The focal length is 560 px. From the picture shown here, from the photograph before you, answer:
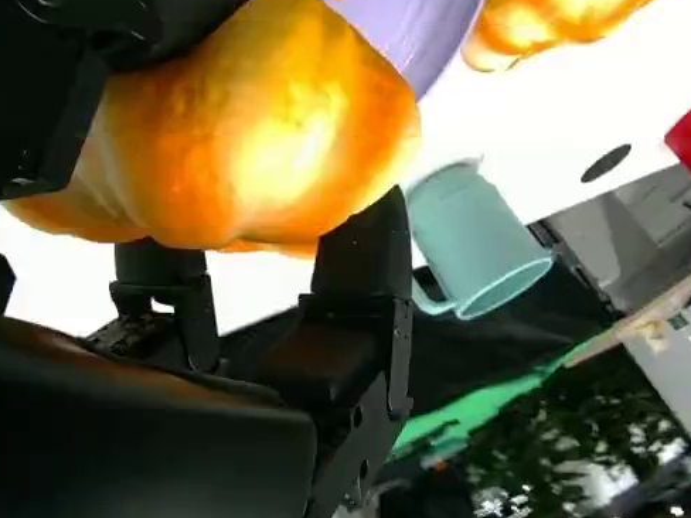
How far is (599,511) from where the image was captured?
13.046 ft

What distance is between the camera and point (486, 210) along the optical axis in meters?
0.392

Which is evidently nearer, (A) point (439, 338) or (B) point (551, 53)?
(B) point (551, 53)

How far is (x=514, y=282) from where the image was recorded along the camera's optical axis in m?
0.408

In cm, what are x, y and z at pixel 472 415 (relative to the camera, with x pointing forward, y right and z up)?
(111.2, 25.4, -31.5)

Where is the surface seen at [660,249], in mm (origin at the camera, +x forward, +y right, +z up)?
(1717, 959, 27)

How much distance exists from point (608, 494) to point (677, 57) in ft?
13.380

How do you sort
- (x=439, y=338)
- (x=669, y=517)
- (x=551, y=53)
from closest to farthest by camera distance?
(x=551, y=53)
(x=439, y=338)
(x=669, y=517)

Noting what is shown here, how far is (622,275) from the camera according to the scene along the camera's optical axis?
1.794 m

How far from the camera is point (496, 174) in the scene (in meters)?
0.463

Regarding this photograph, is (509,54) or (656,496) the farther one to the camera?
(656,496)

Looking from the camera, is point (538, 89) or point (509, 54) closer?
point (509, 54)

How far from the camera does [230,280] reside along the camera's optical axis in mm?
388

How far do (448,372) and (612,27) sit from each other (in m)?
0.691

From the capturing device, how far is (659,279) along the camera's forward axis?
67.99 inches

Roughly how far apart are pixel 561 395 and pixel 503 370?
330.3 cm

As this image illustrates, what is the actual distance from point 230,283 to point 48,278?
0.430 feet

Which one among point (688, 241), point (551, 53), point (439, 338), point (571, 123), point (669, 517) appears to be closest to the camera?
point (551, 53)

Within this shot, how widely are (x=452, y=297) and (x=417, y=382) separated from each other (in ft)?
1.696

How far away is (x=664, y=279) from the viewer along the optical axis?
171.5 cm

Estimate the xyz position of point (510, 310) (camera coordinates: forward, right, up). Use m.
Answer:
(0.961, 0.282, -0.090)

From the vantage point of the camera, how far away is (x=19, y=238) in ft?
0.821
